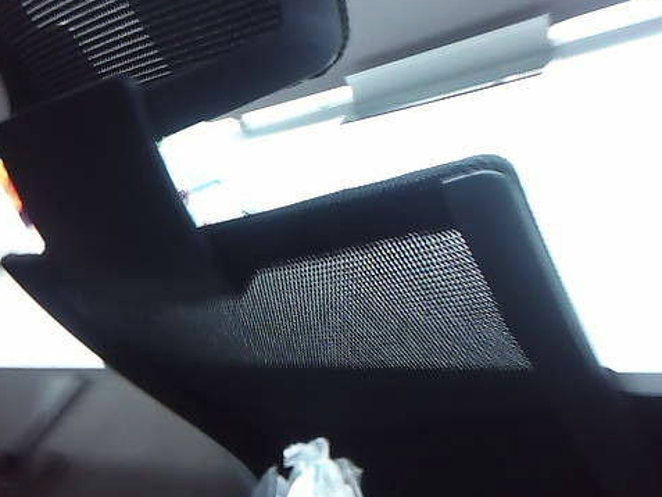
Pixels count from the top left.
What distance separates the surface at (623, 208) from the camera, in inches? 23.4 inches
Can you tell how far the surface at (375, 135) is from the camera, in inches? 39.7 inches
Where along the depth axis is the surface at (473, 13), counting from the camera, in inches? 40.4 inches
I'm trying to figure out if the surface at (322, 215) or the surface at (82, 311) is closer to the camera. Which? the surface at (322, 215)
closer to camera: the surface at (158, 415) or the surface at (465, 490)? the surface at (465, 490)
